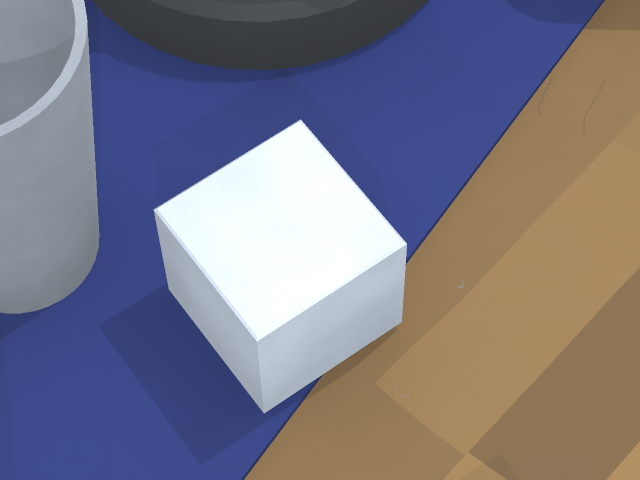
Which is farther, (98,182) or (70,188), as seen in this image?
(98,182)

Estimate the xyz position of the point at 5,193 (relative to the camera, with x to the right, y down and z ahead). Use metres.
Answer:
(-0.083, -0.012, 0.460)

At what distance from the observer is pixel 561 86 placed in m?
0.576

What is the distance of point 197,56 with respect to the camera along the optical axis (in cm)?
57.1

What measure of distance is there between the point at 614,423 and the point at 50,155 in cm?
18.7

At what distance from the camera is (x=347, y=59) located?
57.9 cm

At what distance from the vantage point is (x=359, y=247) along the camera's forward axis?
0.486 metres

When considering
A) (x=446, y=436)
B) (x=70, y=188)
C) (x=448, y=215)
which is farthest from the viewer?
(x=448, y=215)

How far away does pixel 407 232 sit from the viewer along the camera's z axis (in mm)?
547

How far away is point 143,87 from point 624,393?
0.611 feet

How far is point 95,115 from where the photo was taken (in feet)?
1.869

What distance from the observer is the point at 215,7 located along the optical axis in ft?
1.800

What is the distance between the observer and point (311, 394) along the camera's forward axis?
52.4cm

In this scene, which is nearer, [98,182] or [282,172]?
[282,172]

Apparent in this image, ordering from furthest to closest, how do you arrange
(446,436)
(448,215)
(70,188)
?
(448,215) → (446,436) → (70,188)

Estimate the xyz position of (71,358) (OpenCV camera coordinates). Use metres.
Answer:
(-0.076, 0.036, 0.527)

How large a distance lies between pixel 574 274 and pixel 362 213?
87mm

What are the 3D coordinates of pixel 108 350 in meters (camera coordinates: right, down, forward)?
(-0.064, 0.034, 0.529)

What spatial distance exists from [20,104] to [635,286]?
197mm

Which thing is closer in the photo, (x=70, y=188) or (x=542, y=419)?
(x=70, y=188)

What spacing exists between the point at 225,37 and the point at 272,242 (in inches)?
3.85

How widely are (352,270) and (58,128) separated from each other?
9.1 centimetres

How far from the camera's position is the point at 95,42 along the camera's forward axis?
58.4 cm
